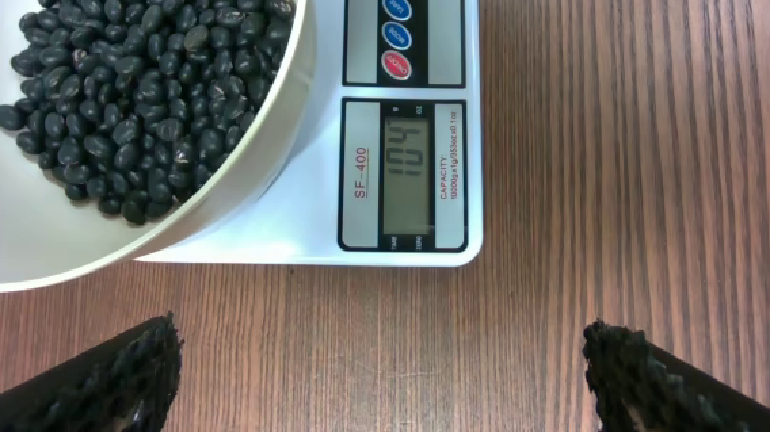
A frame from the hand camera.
Prompt: how much to nudge the hand left or right for the scale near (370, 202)
Don't use digits.
Response: left one centimetre

Prompt: For the fingers to point straight at the display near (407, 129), how much horizontal and vertical travel is needed? Don't use digits.
Response: right one centimetre / up one centimetre

Prompt: quick check: the bowl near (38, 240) left or right of the tool tip
Response: left

Prompt: How much more must the gripper move forward for its fingers to be level with the scale? Don't use digits.
Response: ten centimetres

Prompt: Quick check: fingertips to the display, along the approach axis, how far? Don't use digits.
Response: twelve centimetres

Prompt: Determine the axial distance between the fingertips and the bowl. Don't use digits.
Response: six centimetres

